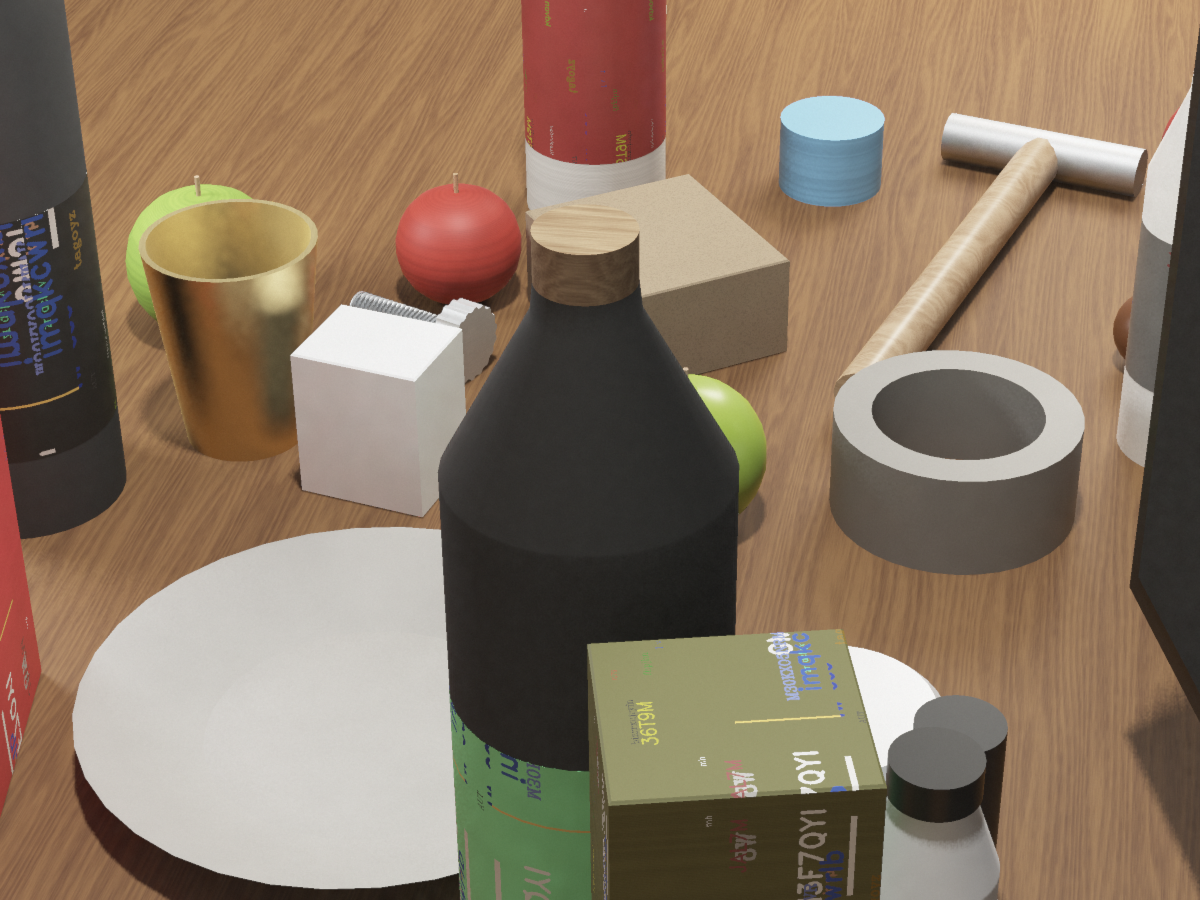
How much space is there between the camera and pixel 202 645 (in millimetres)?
1039

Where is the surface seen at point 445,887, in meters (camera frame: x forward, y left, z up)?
(0.933, 0.057, -0.160)

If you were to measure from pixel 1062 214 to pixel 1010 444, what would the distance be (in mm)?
264

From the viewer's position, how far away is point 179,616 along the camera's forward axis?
1044 mm

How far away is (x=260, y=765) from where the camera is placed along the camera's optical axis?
3.235 ft

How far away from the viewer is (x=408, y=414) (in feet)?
3.635

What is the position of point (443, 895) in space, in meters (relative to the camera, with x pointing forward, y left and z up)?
(0.929, 0.057, -0.163)

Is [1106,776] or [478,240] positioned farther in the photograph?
[478,240]

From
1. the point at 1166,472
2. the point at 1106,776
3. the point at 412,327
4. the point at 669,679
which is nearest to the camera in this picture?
the point at 669,679

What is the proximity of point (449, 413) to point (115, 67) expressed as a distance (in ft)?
1.703

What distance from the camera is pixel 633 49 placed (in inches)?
51.74

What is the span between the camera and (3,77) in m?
1.014

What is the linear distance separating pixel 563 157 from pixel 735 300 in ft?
0.553

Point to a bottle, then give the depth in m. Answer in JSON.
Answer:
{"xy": [570, 547], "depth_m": 0.705}

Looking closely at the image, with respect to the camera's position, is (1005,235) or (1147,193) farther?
(1005,235)

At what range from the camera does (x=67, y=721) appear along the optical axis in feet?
3.336

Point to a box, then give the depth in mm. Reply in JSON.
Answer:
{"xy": [377, 407], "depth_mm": 1113}

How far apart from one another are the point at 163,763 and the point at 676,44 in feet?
2.406

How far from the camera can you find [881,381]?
1.138 metres
